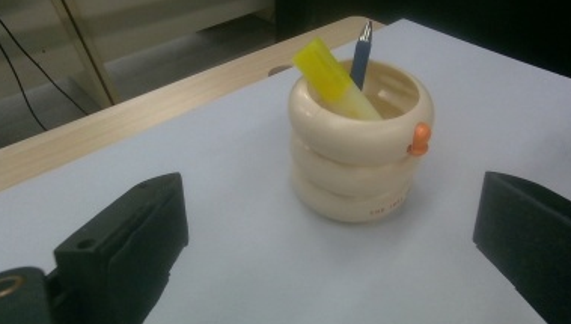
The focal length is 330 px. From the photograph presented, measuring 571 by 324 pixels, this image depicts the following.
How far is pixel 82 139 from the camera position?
377 millimetres

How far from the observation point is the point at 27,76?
115.9 centimetres

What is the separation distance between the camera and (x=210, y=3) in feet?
5.04

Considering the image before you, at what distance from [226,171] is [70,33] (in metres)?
1.25

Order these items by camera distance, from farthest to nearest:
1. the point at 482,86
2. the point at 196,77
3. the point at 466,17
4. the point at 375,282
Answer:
1. the point at 466,17
2. the point at 196,77
3. the point at 482,86
4. the point at 375,282

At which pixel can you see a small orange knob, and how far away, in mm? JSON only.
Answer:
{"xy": [419, 137], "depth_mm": 201}

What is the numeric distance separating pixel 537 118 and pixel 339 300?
0.32 meters

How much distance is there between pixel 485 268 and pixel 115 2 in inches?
57.87

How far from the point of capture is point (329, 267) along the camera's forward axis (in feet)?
0.78

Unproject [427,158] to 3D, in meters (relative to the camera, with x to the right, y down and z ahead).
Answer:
(0.138, -0.003, 0.313)

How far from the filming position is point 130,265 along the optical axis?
6.7 cm

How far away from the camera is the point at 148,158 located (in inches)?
12.64

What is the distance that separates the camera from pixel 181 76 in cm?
171.2

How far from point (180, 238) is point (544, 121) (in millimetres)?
416

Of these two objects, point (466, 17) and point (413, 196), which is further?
point (466, 17)

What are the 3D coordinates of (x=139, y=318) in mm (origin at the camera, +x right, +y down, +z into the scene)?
(-31, 33, 70)

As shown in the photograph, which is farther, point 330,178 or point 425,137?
point 330,178

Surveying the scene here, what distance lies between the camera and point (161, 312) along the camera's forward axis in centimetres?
21.7
